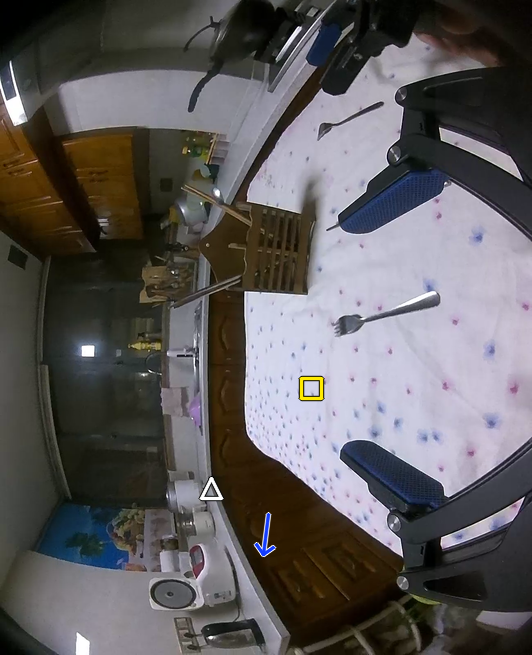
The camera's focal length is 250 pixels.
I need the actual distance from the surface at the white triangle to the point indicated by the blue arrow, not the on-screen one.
59.0 cm
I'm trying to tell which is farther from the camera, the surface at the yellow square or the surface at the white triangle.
The surface at the white triangle
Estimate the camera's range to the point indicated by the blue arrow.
73.4 cm
